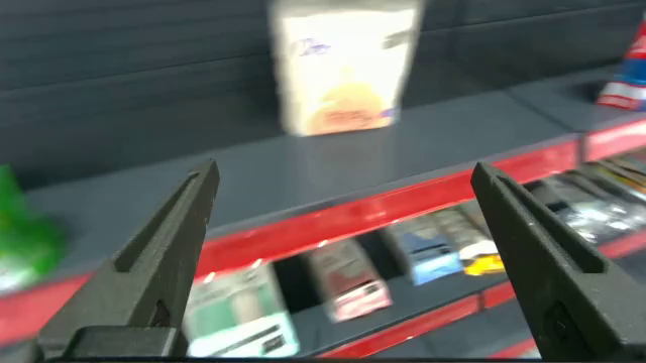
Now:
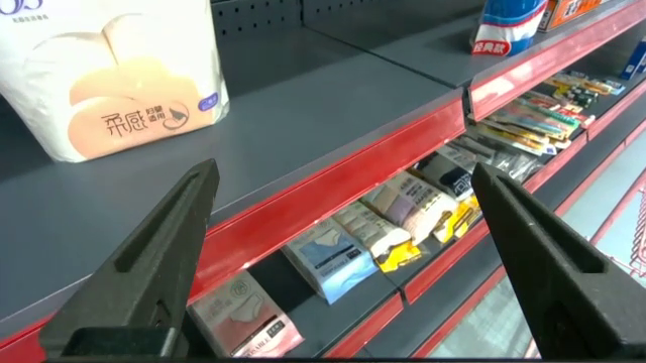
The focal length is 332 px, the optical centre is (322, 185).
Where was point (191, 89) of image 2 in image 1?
[379, 104]
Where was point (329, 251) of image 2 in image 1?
[424, 243]
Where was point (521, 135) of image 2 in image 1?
[643, 184]
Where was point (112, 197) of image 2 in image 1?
[327, 161]
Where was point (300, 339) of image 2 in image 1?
[387, 303]
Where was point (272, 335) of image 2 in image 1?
[366, 293]
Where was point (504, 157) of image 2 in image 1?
[620, 204]
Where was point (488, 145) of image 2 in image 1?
[603, 187]
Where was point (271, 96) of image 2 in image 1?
[423, 113]
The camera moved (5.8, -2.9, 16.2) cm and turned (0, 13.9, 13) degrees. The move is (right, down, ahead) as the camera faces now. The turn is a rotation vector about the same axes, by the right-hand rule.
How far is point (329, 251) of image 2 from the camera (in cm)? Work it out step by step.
In image 1: (424, 243)
Lens distortion: small
With the camera's turn undone = (424, 243) rotated by (0, -13.9, -13) degrees = (351, 226)
Disparity in y = 226 - 251 = -25 px
Pixels from centre = 226 - 185 = 41 px
Depth = (focal length * move down - pixels from centre * move ahead) / disparity = (332 * (-2.9) - 41 * 16.2) / (-25) = (-962.8 - 664.2) / (-25) = -1627 / (-25) = 65.1 cm
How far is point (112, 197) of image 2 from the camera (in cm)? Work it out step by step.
In image 1: (327, 161)
Lens distortion: small
With the camera's turn undone = (327, 161) rotated by (0, -13.9, -13) degrees = (240, 169)
Disparity in x = 240 - 112 = 128 px
Pixels from centre = 240 - 322 = -82 px
Depth = (focal length * move right - pixels from centre * move ahead) / disparity = (332 * 5.8 - (-82) * 16.2) / 128 = (1925.6 - (-1328.4)) / 128 = 3254 / 128 = 25.4 cm
